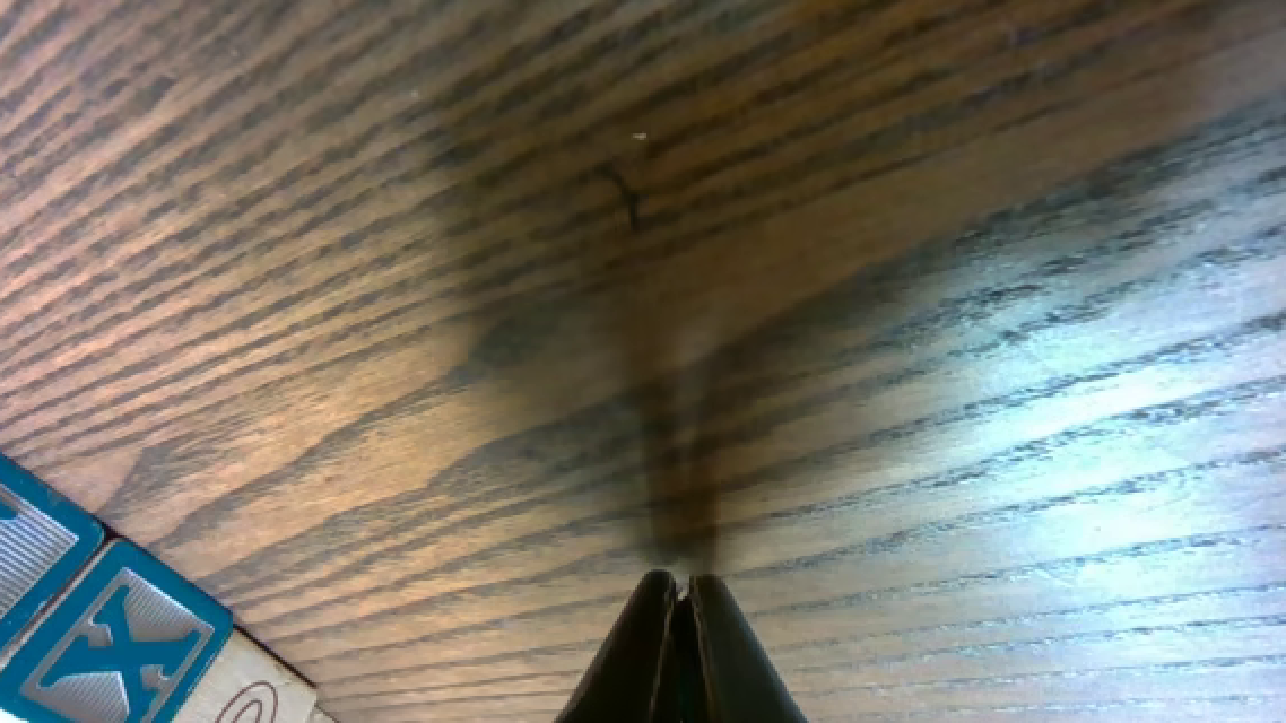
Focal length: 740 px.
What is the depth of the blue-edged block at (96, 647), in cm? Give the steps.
Physical span ~ 2.9 cm
Endpoints: (49, 614), (178, 706)
Span in pixels = sqrt((178 - 49)**2 + (706 - 614)**2) = 158 px
Depth = focal length * physical span / span in pixels = 740 * 2.9 / 158 = 13.6 cm
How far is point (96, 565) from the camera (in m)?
0.130
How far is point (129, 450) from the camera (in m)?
0.111
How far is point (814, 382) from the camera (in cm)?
7.2
